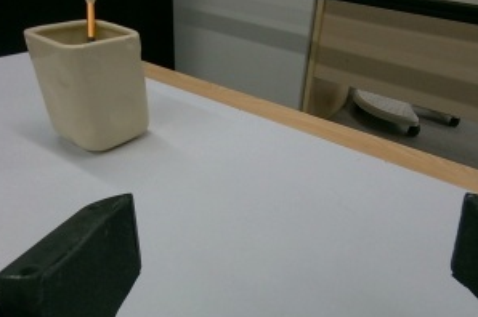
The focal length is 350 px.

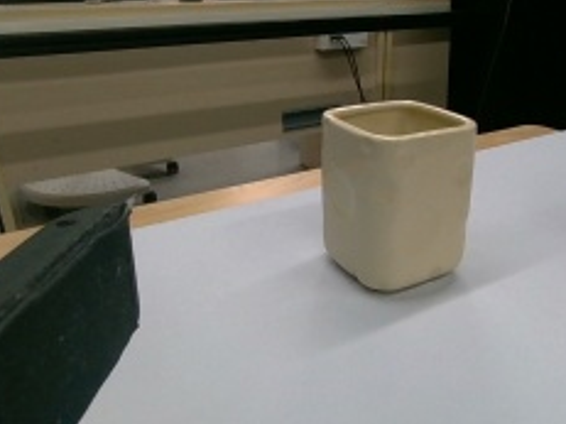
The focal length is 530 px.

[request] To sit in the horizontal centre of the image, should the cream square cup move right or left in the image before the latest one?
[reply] right
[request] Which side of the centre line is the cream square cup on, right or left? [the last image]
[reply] right
